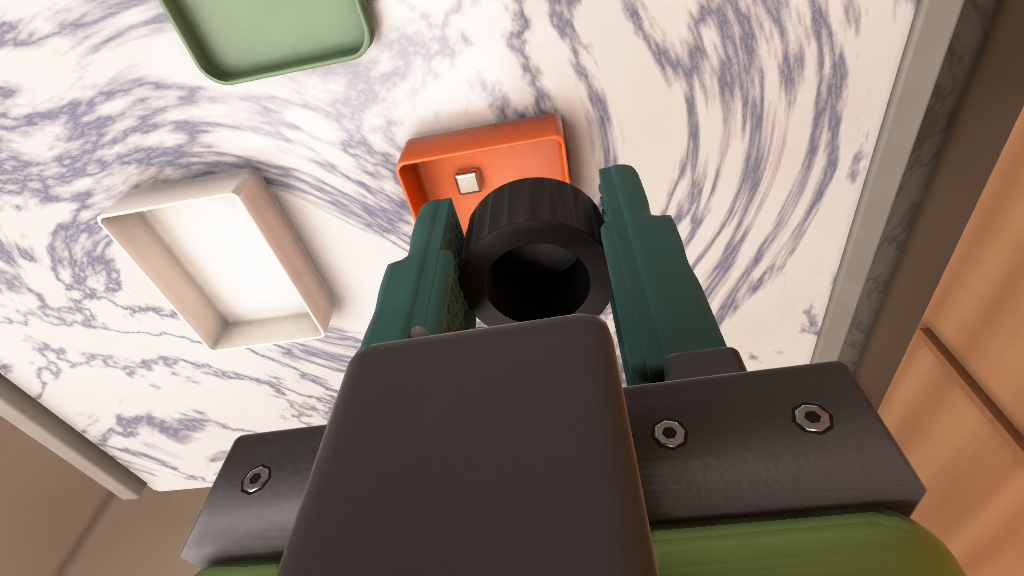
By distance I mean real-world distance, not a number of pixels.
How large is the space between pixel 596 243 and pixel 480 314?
41 mm

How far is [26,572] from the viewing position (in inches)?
67.22

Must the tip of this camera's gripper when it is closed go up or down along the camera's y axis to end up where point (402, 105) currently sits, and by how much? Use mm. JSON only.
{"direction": "up", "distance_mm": 123}

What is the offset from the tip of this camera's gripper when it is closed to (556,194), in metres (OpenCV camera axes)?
(0.006, -0.005, -0.018)

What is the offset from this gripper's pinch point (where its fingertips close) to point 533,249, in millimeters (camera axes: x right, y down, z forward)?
(1, 9, 4)

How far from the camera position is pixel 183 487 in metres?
0.80

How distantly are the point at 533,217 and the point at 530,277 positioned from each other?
4.3 centimetres

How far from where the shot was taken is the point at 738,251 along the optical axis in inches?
19.05

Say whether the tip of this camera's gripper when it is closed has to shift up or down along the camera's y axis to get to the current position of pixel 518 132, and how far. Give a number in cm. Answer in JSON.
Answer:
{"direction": "up", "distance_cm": 9.6}

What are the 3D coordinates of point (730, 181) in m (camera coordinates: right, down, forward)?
(0.189, -0.092, 0.435)

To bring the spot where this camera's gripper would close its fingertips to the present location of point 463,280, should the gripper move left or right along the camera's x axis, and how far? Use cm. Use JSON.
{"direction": "left", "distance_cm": 2.0}

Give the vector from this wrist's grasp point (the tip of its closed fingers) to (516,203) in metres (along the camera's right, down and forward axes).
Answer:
(-0.005, -0.002, -0.020)

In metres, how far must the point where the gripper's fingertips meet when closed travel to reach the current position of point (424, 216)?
0.03

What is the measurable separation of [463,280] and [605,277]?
0.04 metres

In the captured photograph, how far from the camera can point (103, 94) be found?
15.40 inches

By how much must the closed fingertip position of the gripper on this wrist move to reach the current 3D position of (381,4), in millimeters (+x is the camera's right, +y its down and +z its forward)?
(-97, -176, 191)

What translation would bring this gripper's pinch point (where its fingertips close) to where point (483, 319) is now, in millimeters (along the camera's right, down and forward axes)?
(-15, 30, -5)

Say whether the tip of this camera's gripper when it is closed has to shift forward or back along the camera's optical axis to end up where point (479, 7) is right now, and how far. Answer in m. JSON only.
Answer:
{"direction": "forward", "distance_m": 0.192}

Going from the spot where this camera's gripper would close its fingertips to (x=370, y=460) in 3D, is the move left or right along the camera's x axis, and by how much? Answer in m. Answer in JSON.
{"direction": "left", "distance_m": 0.020}

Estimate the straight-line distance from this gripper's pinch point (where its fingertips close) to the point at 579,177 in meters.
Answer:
0.29
